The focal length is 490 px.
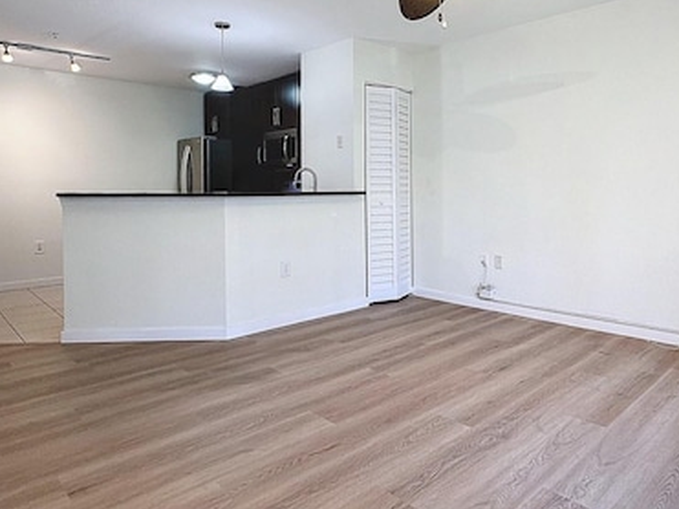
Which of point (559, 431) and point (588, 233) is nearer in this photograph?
point (559, 431)

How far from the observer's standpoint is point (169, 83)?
252 inches

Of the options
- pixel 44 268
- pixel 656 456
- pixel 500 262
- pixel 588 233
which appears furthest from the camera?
pixel 44 268

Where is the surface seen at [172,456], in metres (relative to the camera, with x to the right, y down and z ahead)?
(-0.63, 0.78, 2.24)

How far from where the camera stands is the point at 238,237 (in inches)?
151

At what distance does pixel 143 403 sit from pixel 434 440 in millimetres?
1504

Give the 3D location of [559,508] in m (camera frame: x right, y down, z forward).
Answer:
(0.76, 0.85, 1.68)

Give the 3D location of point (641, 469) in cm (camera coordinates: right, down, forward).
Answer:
(116, 81, 181)

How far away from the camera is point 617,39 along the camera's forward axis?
299 cm

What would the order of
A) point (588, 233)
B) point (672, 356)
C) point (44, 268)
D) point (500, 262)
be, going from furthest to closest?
point (44, 268) > point (500, 262) > point (588, 233) > point (672, 356)

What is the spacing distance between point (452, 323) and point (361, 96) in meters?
2.13

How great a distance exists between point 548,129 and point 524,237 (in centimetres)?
90

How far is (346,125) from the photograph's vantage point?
4.35m

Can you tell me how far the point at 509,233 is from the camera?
13.0 ft

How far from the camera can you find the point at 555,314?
370cm

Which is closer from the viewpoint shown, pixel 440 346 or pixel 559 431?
pixel 559 431

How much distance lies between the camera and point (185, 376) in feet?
10.3

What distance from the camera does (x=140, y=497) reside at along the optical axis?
78.5 inches

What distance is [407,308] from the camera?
174 inches

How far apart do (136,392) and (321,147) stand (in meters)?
2.61

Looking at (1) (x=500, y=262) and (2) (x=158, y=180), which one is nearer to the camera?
(1) (x=500, y=262)

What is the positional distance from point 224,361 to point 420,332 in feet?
4.42

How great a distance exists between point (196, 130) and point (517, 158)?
4739mm
